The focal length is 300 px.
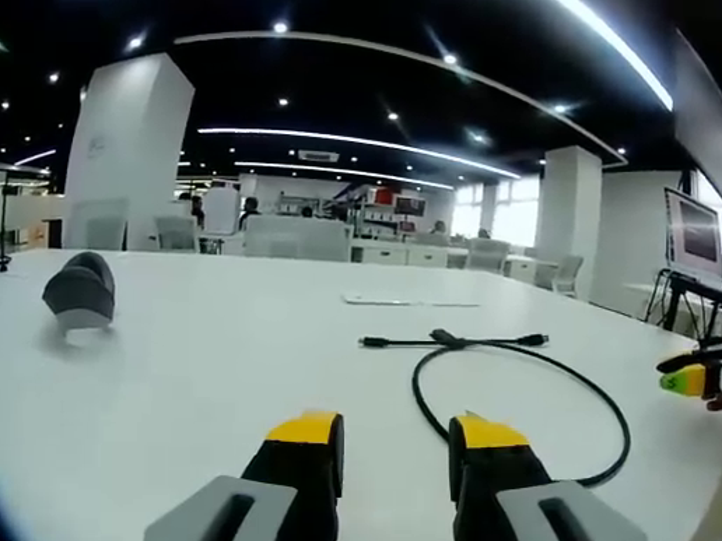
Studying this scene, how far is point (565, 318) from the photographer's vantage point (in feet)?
1.79

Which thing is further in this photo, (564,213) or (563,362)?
(564,213)

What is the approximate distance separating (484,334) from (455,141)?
5307 millimetres

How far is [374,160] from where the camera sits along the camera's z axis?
18.642 ft

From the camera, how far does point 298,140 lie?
522.4cm

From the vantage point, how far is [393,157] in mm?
5592

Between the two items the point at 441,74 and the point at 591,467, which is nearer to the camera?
the point at 591,467

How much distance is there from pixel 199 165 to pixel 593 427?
6897 mm

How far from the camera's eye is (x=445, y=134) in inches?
184.11

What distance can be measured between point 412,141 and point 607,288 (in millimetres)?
4647

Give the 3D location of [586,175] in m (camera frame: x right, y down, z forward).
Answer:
(3.416, -1.494, 3.362)

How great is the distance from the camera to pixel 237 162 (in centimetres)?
546.3

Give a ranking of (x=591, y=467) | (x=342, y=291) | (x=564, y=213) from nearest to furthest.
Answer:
1. (x=591, y=467)
2. (x=342, y=291)
3. (x=564, y=213)

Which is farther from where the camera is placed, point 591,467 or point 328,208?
point 328,208

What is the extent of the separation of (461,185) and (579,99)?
3.62 metres

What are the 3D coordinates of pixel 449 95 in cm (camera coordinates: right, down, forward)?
(114.6, -237.8, 335.1)

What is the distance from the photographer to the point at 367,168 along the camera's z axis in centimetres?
556.2

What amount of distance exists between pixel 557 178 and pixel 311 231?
433.9 cm

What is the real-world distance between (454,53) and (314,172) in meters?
3.92

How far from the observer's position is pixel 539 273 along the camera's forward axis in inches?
123.60

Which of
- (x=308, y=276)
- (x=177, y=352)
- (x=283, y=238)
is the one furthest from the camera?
(x=283, y=238)

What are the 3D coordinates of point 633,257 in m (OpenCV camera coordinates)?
(4.620, -0.238, 3.430)

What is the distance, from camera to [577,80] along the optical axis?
6.675 feet
